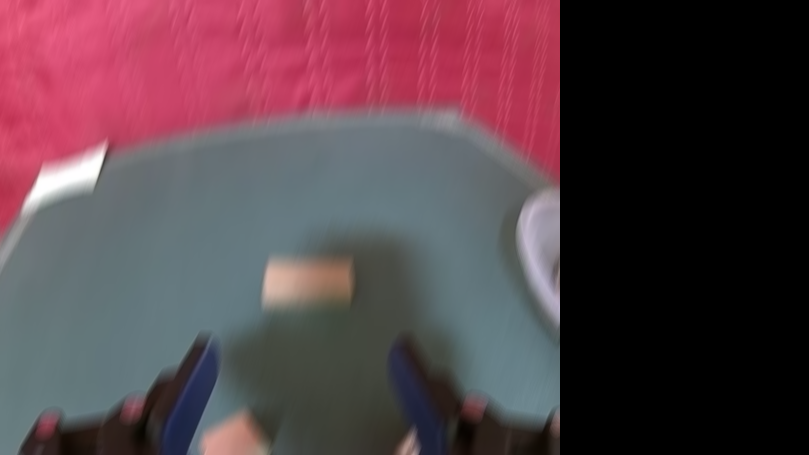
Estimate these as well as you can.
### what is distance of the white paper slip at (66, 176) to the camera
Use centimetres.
~44 cm

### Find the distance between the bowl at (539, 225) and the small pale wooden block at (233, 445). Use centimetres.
~30 cm

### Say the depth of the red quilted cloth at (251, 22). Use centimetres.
~42 cm

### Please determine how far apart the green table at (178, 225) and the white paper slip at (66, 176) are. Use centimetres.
~30 cm

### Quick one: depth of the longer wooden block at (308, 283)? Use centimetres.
~21 cm

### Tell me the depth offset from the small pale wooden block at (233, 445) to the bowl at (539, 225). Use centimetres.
~9 cm

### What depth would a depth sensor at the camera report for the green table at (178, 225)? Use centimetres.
~31 cm

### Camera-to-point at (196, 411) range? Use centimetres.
~8 cm

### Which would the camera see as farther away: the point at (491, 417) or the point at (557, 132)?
The point at (557, 132)

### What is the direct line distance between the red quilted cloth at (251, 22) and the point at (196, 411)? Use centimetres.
~51 cm

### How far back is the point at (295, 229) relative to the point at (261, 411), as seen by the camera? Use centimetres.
~13 cm

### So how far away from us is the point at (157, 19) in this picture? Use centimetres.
~39 cm

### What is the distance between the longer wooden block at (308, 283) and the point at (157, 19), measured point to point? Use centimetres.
~46 cm

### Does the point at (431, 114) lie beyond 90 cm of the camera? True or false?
False

